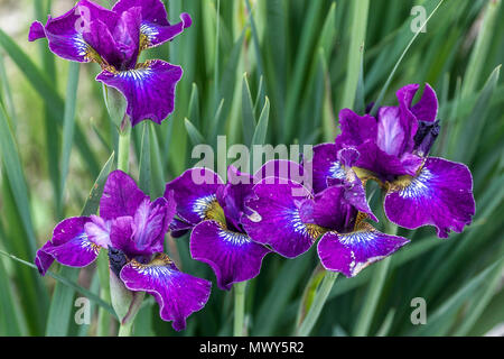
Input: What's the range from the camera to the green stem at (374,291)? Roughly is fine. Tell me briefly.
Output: 44 cm from the camera.
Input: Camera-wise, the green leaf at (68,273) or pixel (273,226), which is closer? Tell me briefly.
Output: Looks like pixel (273,226).
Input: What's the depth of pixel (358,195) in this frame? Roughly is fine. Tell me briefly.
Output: Roughly 37 cm.
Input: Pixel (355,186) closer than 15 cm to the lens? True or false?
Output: False.
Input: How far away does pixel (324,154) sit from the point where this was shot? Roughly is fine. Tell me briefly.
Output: 40 cm.
